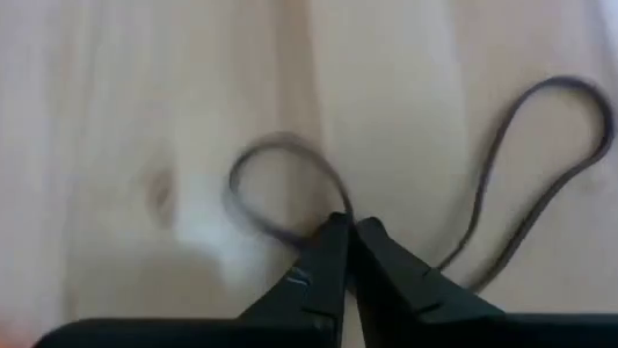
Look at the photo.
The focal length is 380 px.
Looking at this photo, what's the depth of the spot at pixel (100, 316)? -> The camera is 3.7 in from the spot at pixel (100, 316).
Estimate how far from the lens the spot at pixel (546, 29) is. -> 4.7 in, roughly.
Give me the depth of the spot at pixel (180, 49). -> Approximately 4.2 in.
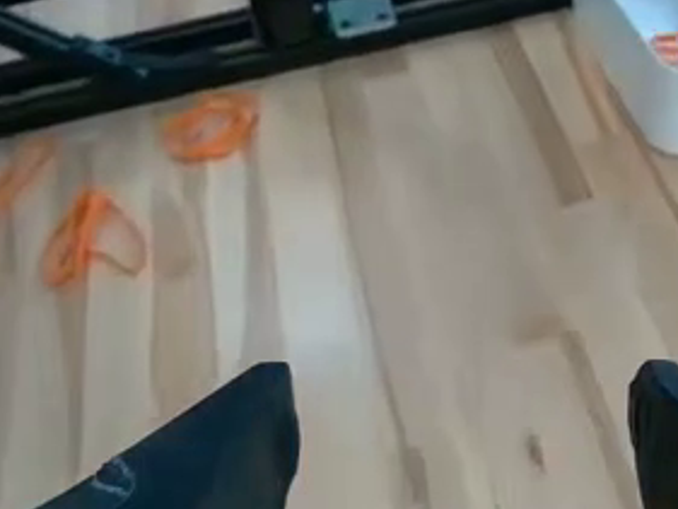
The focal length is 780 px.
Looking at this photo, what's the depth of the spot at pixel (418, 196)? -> The camera is 21.7 in from the spot at pixel (418, 196).
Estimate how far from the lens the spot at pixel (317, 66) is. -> 25.9 in, roughly.
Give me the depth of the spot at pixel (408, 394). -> Approximately 18.0 in.
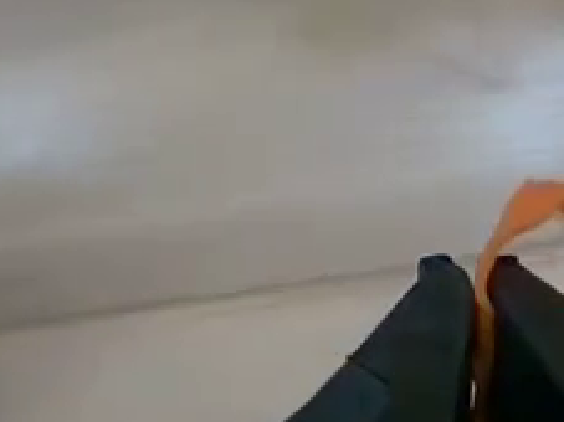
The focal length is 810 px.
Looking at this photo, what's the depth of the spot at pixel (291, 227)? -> The camera is 11.6 in from the spot at pixel (291, 227).
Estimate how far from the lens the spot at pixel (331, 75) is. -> 10.8 in, roughly.
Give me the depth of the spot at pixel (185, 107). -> Approximately 11.3 in.
